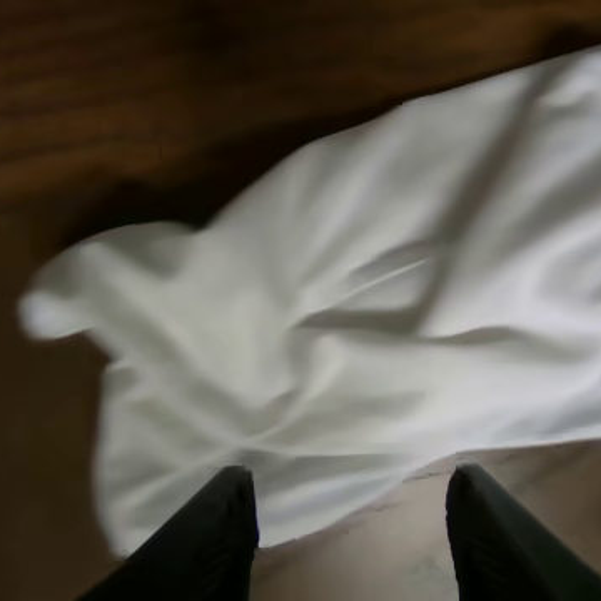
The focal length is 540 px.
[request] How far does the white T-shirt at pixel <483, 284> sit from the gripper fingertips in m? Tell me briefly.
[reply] 0.129 m.
